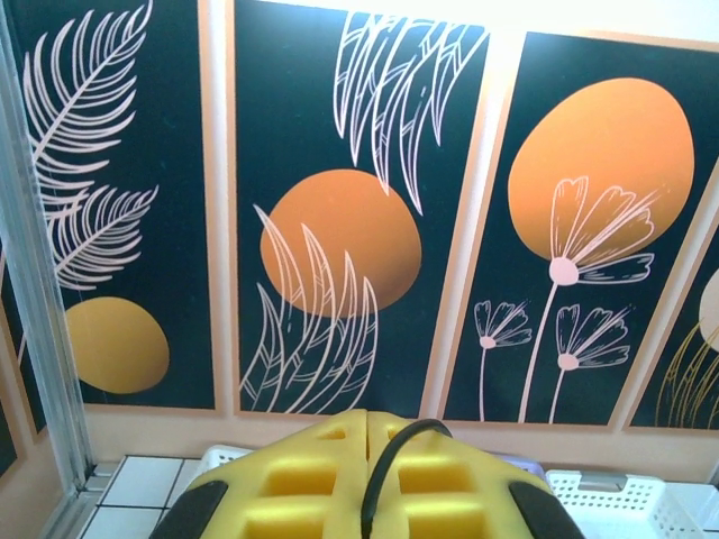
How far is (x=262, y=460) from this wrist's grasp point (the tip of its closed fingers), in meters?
0.03

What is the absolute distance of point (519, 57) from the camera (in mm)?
546

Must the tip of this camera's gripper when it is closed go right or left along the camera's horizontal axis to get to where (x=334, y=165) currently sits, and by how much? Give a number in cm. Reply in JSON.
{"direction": "left", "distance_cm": 3.2}

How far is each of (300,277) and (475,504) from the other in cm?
60.5

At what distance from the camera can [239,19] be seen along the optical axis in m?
0.52

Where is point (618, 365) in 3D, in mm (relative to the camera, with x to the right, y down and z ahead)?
(443, 159, 748)

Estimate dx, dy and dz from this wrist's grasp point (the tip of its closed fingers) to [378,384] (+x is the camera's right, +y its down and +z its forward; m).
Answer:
(0.033, 0.154, 0.648)

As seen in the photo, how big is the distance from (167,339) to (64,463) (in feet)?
0.96

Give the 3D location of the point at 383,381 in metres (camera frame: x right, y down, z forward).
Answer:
(0.044, 0.182, 0.739)

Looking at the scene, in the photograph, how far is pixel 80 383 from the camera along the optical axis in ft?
2.35

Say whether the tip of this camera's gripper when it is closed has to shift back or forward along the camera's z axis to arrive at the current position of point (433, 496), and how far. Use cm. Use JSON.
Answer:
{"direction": "back", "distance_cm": 3.2}

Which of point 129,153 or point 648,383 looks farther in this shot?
point 648,383

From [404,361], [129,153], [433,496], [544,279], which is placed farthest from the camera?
[404,361]

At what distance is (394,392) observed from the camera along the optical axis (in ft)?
2.46

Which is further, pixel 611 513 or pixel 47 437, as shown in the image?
pixel 611 513

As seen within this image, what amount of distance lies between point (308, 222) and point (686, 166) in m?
0.53

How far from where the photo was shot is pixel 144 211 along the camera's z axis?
606mm

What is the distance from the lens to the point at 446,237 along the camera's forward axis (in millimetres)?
640

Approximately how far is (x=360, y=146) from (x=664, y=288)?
0.53m

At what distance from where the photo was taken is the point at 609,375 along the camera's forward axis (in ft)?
2.48

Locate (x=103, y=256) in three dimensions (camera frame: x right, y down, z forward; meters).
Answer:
(-0.362, -0.022, 0.630)

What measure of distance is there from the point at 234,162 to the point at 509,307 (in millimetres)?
459

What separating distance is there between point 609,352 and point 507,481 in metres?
0.79

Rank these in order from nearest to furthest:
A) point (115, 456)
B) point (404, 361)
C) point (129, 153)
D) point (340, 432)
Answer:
point (340, 432), point (129, 153), point (404, 361), point (115, 456)

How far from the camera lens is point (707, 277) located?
685 mm

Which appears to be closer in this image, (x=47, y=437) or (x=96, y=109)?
(x=96, y=109)

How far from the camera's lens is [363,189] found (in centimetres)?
60.6
